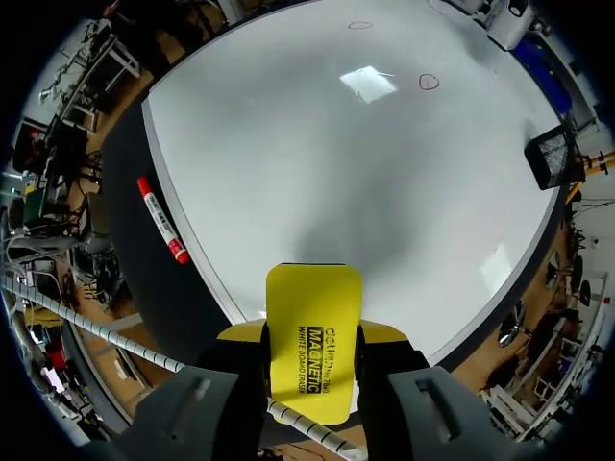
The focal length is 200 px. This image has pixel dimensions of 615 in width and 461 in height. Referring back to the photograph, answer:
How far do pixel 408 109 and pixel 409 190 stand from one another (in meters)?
0.099

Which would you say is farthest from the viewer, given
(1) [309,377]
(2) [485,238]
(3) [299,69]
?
(3) [299,69]

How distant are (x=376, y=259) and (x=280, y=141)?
14.4 centimetres

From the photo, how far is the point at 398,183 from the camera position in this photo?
172 mm

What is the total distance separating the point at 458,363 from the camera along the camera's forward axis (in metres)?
0.164

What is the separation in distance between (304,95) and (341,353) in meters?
0.232

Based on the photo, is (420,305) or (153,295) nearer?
(420,305)

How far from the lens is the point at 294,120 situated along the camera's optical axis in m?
0.182

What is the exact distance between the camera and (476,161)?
166 millimetres

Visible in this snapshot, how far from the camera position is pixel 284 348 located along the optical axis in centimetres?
8.7

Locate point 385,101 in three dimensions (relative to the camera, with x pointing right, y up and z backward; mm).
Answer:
(80, 146, -176)

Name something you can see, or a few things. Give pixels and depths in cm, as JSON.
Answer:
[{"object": "eraser", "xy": [313, 336], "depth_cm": 8.8}, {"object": "marker", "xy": [161, 221], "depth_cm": 18.5}]

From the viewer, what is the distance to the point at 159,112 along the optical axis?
0.657 ft

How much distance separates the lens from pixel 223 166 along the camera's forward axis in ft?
0.608

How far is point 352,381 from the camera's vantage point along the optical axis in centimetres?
8.3

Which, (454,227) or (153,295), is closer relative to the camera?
(454,227)

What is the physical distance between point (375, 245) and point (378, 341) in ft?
0.351

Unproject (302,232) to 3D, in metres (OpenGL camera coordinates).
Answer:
(-0.009, 0.002, -0.177)
